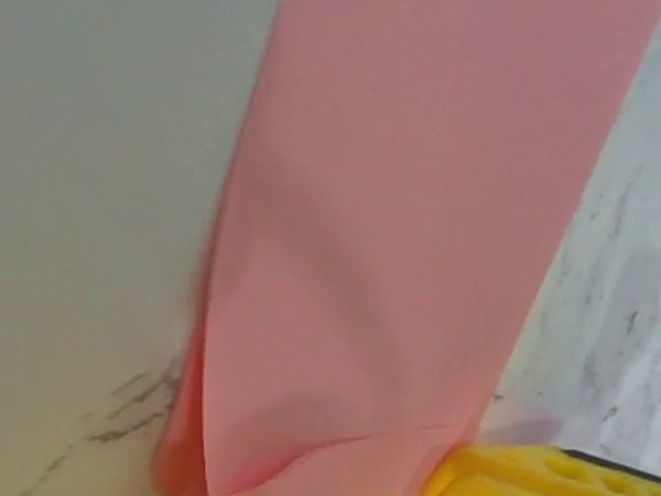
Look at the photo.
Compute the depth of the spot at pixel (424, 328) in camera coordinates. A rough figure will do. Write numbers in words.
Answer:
thirteen centimetres
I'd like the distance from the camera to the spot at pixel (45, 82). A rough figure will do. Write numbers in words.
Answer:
six centimetres
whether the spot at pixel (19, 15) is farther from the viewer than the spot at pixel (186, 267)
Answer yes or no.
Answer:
no
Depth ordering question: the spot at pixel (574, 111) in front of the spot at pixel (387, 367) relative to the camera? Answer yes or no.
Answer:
no
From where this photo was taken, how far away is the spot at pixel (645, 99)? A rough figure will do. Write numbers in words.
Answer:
eighteen centimetres
